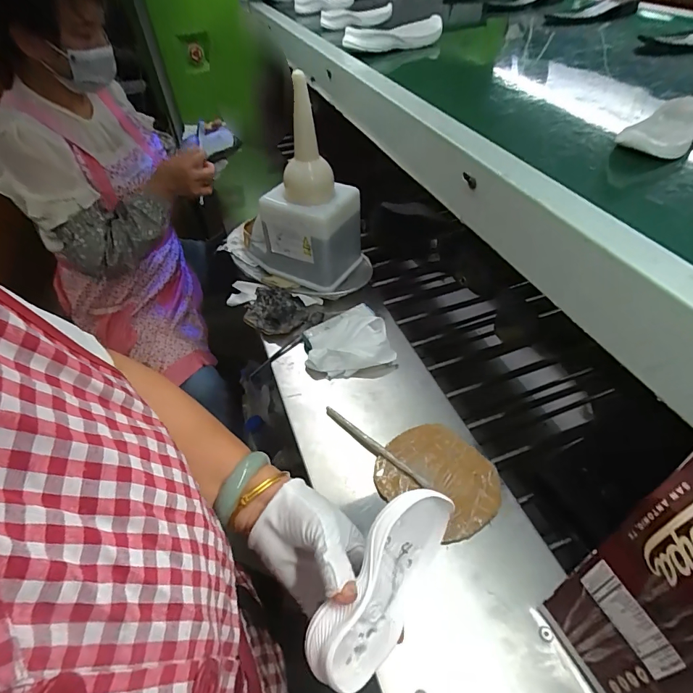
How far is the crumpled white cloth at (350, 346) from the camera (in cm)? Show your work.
Edge pixels: (305, 363), (386, 332)
Real size ≈ 15.2 cm
Size in pixels = √((386 − 305)² + (363 − 332)²) = 87 px
Focal length ≈ 420 px
Depth = focal length × real size ÷ size in pixels = 420 × 15.2 ÷ 87 = 73.4 cm
